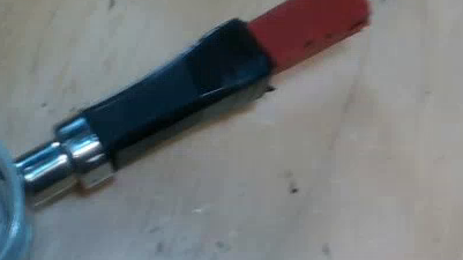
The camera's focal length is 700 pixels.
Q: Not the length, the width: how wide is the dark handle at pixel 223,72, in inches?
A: Approximately 0.9 inches
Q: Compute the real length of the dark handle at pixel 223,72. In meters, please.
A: Approximately 0.068 meters
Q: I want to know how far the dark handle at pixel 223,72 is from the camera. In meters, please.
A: Approximately 0.251 meters
